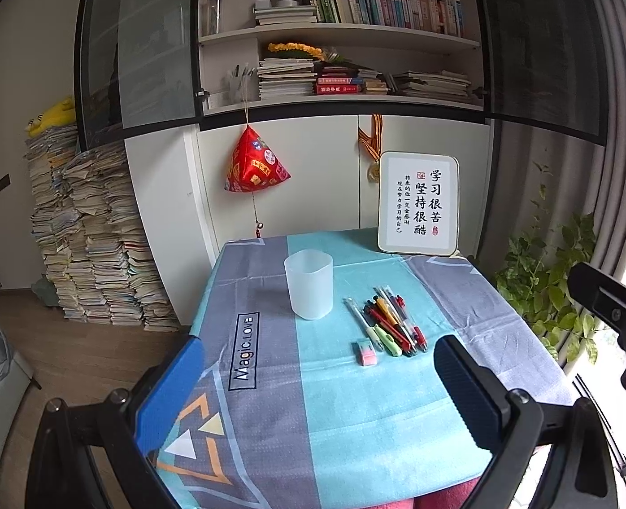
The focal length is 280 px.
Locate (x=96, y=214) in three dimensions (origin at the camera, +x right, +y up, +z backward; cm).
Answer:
(-91.9, 17.1, -88.8)

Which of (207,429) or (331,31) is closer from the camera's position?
(207,429)

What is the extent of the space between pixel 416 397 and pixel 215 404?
25.9cm

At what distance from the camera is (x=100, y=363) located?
35.69 inches

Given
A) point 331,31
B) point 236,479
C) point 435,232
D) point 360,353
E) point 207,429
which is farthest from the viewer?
point 331,31

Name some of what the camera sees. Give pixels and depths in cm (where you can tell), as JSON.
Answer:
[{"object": "cloth", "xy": [367, 414], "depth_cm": 28.6}, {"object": "dark box", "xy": [3, 182]}]

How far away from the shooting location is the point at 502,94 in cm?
70.9

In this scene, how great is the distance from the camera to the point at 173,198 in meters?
0.802

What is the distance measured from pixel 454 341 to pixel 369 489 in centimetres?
23.7

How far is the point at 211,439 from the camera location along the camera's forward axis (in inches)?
10.16

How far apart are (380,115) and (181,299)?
98.6 cm

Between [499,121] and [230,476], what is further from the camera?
[499,121]

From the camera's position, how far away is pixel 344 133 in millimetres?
804

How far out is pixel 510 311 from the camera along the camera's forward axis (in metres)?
0.400

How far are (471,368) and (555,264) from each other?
805 mm

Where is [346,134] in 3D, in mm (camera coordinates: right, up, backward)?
(104, 378, -804)

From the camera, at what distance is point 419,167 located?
0.585 metres

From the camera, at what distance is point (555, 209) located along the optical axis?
1.950ft
